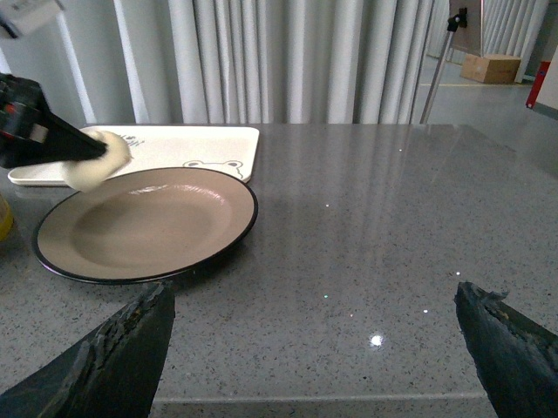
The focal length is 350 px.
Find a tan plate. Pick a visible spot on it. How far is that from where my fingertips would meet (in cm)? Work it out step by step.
Where the fingertips would meet: at (306, 291), depth ≈ 10.0 cm
Tan plate: at (150, 224), depth ≈ 40.0 cm
Ahead = object depth − fingertip depth = 40.0 − 10.0 = 30.0 cm
Right of the fingertips ≈ -15.7 cm
Down from the fingertips ≈ -1.0 cm
Straight-line distance = √(ahead² + right² + down²) = √(30.0² + (-15.7)² + (-1.0)²) = 33.9 cm
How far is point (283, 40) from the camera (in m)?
0.741
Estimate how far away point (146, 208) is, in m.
0.425
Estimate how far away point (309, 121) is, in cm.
82.8
